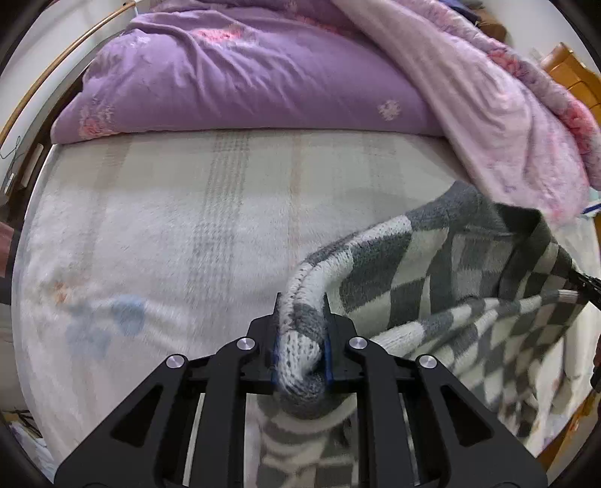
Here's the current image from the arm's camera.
distance between the pale fleece sheet at (157, 232) and the purple duvet at (240, 79): 239 millimeters
the pale fleece sheet at (157, 232) depth from viewpoint: 256 millimeters
distance camera to the purple duvet at (240, 79): 259 millimeters
nearer item, point (439, 136) vs point (302, 93): point (302, 93)
